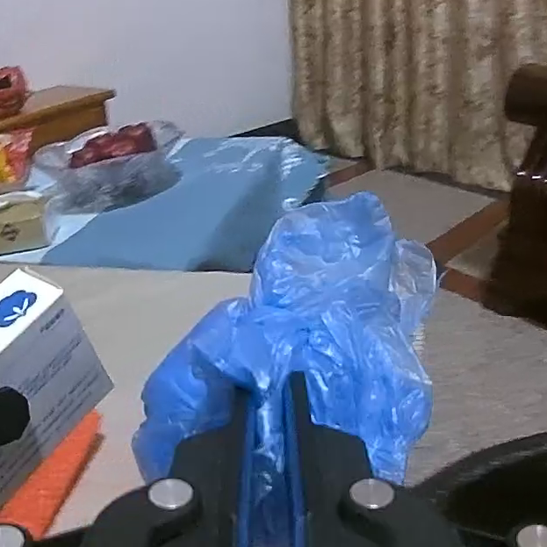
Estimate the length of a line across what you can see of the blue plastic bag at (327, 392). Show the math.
Physical size ~ 6.4 cm
Endpoints: (219, 303), (406, 458)
Apparent size = sqrt((406 - 219)**2 + (458 - 303)**2) = 243 px
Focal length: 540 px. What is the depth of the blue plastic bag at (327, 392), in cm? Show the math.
Depth = focal length * physical size / apparent size = 540 * 6.4 / 243 = 14.2 cm
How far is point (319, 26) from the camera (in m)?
2.39
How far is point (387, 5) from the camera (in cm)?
207.5
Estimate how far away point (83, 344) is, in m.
0.18
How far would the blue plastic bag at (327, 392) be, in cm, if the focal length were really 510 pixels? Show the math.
Depth = focal length * physical size / apparent size = 510 * 6.4 / 243 = 13.4 cm
